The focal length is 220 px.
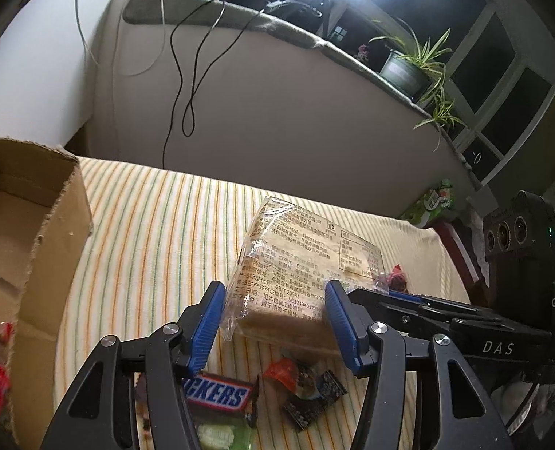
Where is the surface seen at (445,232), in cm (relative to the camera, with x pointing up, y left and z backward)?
(-2.9, -69.2, -73.7)

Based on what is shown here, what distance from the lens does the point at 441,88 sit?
384 mm

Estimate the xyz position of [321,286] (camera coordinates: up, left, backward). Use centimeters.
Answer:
(-3.6, -2.6, -12.7)

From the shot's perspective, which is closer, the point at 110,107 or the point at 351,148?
the point at 110,107

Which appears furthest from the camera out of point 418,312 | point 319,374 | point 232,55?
point 232,55

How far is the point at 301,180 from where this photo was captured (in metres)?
0.666

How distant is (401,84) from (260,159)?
48.0 cm

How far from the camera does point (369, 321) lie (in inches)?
3.28

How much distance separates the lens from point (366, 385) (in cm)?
15.7

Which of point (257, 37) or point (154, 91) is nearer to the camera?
point (257, 37)

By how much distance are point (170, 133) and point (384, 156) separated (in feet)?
2.047

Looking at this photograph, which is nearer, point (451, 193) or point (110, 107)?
point (110, 107)

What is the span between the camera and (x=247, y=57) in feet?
1.199

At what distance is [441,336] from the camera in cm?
6.3

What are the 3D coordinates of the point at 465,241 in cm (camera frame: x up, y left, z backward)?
(-7.8, -90.8, -79.6)

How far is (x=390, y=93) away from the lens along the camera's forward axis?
46.4 cm

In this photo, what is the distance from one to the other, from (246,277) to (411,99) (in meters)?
0.689

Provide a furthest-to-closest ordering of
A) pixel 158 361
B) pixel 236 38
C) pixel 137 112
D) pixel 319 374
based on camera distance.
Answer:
1. pixel 137 112
2. pixel 236 38
3. pixel 319 374
4. pixel 158 361

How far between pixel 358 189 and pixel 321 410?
0.713m

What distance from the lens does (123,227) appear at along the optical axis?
0.152 meters

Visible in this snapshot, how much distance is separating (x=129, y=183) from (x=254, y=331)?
17.4cm

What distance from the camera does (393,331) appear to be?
0.072 metres

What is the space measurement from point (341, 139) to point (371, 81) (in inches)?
7.35
